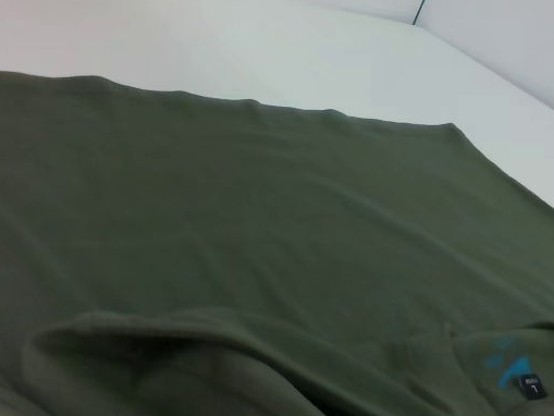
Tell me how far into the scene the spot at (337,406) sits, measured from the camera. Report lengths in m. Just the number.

0.295

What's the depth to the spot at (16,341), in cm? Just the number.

26.5

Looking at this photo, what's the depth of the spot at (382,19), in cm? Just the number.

106.6

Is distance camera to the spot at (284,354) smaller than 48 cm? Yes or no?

Yes.

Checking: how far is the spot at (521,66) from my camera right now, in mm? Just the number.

990

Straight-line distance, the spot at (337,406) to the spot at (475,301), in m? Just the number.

0.154

